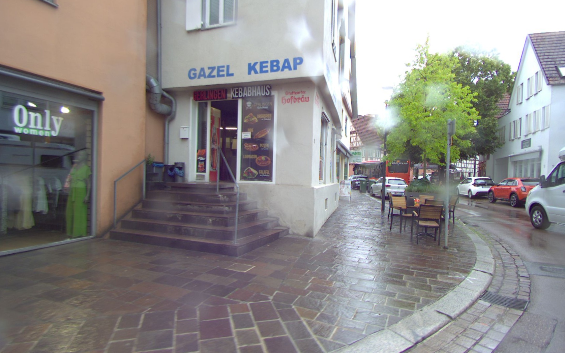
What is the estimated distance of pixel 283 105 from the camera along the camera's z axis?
25.0 ft

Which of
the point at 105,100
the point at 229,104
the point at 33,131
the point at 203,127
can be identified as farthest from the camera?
the point at 229,104

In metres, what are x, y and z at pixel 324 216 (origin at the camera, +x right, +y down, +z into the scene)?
(1.28, 1.17, 9.85)

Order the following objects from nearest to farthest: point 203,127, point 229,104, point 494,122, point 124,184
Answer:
point 124,184 < point 203,127 < point 229,104 < point 494,122

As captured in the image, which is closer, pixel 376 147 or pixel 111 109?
pixel 111 109

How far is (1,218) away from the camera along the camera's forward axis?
262 inches

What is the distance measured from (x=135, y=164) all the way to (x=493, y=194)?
775 inches

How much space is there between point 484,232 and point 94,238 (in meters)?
9.88

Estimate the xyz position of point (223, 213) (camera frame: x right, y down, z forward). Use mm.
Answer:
(-1175, 711, 6503)

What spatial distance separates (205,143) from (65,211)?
341 centimetres

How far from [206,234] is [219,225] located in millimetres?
305

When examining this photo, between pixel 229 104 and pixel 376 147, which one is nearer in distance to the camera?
pixel 229 104

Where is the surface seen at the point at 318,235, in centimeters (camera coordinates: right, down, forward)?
(82, 130, 738)

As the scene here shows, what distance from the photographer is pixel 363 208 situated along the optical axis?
1349 cm

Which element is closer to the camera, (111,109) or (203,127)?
(111,109)

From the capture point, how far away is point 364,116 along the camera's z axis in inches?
2145

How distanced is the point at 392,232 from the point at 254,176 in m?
3.78

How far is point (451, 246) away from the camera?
27.4ft

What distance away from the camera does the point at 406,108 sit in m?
10.9

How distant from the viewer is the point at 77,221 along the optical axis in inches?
260

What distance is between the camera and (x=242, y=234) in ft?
20.2

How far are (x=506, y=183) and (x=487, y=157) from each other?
16.7 metres

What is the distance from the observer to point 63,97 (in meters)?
6.10
